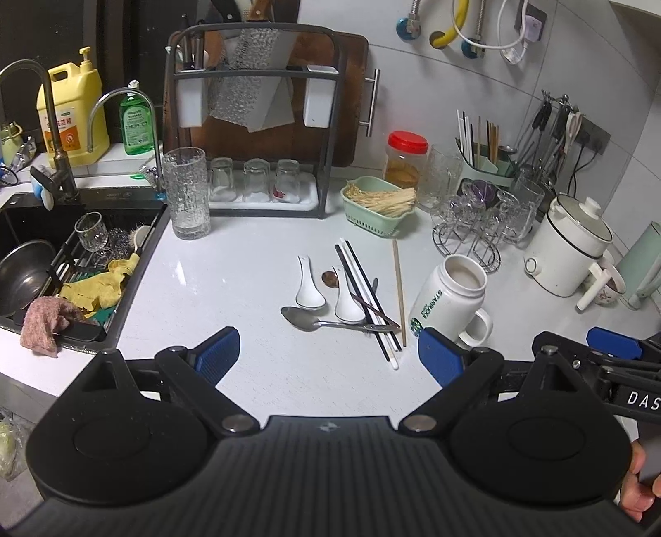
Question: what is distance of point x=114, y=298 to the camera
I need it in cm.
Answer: Approx. 46.9 centimetres.

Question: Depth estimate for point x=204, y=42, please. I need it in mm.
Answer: Approx. 396 millimetres.

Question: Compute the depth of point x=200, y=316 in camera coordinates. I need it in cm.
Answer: Approx. 43.3 centimetres.

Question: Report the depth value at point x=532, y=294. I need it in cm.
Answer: Approx. 56.8 centimetres.

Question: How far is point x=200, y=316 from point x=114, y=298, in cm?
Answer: Approx. 20.3 centimetres.

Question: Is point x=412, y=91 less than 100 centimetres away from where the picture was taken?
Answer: Yes.

